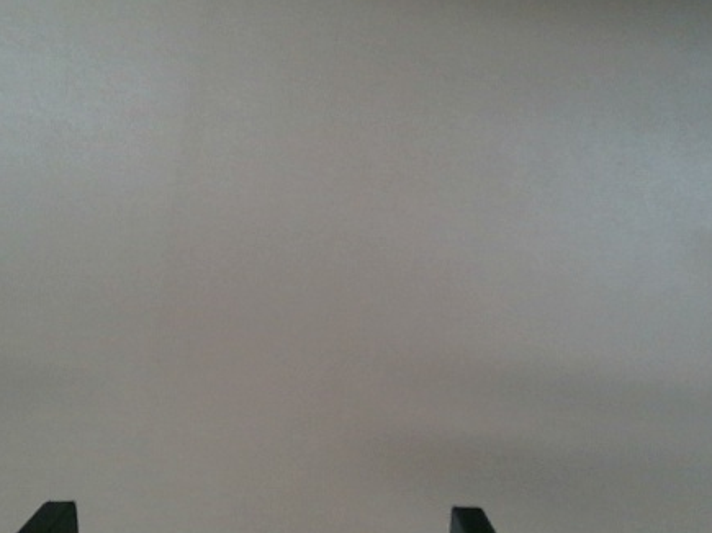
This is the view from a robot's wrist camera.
Input: What's the distance from my viewpoint to the spot at pixel (511, 368)? Reply in plain English.
Output: By my estimate, the spot at pixel (511, 368) is 594 millimeters from the camera.
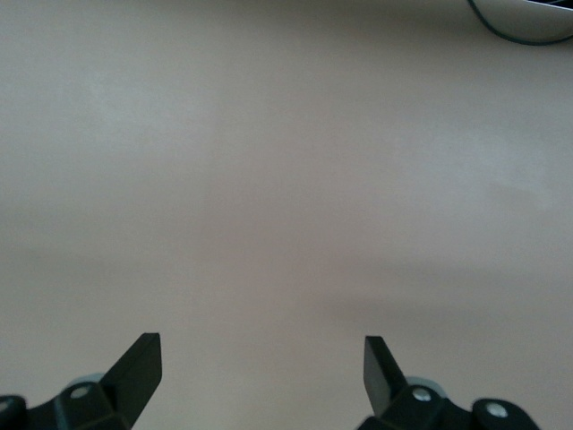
Input: What's the distance from my viewpoint to the spot at pixel (246, 270)? Reply in plain English.
Output: By my estimate, the spot at pixel (246, 270) is 588 millimeters from the camera.
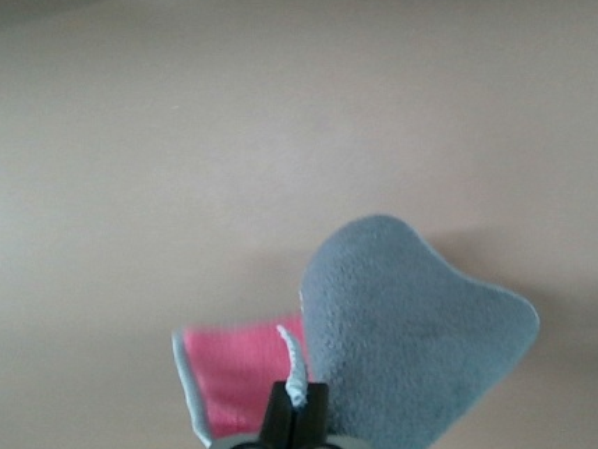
Input: What's the distance from my viewpoint to the spot at pixel (66, 214)? Reply in plain English.
Output: By my estimate, the spot at pixel (66, 214) is 547 millimeters from the camera.
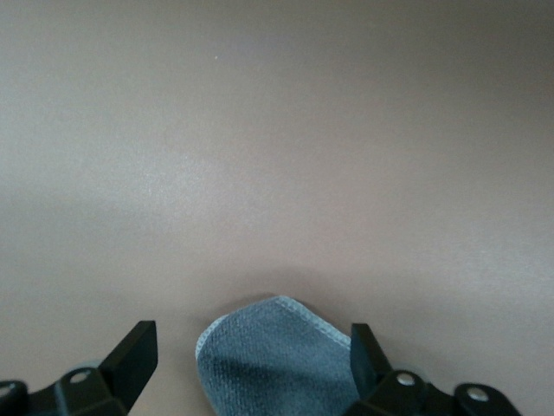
Input: What's the distance from my viewpoint to the spot at pixel (466, 179)? Reply in plain English.
Output: By my estimate, the spot at pixel (466, 179) is 193 millimeters from the camera.
